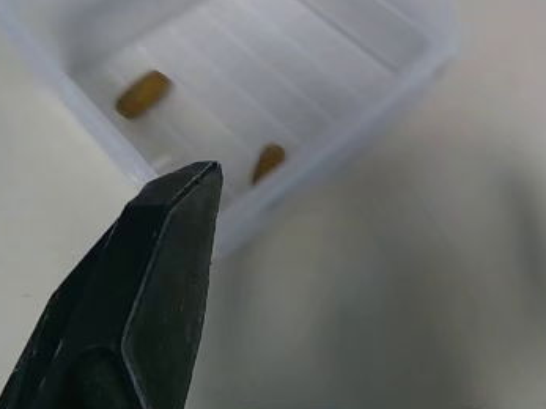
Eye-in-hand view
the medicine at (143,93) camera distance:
0.182 m.
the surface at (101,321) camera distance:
0.082 m.
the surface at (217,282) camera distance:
0.160 m.
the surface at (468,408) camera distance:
0.135 m.
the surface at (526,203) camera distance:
0.158 m.
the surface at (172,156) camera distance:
0.179 m.
